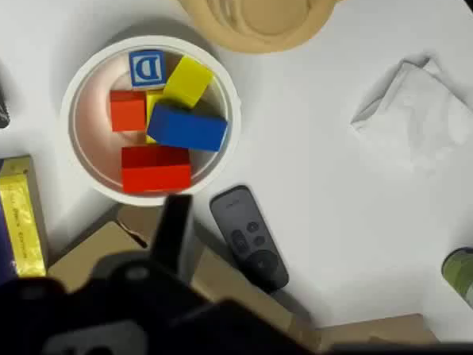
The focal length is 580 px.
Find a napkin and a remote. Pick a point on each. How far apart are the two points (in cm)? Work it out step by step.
Napkin: pixel (417, 113), depth ≈ 59.5 cm
Remote: pixel (248, 234), depth ≈ 63.2 cm
Offset across the image ≈ 21.4 cm
Depth offset = 63.2 − 59.5 = 3.7 cm
Total distance = √(offset across the image² + depth offset²) = √(21.4² + 3.7²) = 21.7 cm
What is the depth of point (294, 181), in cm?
62.7
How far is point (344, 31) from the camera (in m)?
0.573
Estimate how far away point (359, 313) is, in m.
0.723
